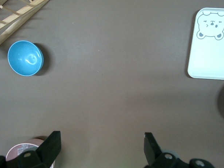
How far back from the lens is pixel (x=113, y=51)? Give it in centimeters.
57.8 cm.
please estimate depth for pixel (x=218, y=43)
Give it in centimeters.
56.0 cm.
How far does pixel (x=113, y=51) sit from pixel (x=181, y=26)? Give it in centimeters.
27.9 cm.
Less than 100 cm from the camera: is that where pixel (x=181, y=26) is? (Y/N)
Y.
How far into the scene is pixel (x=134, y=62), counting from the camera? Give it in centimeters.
58.3 cm.
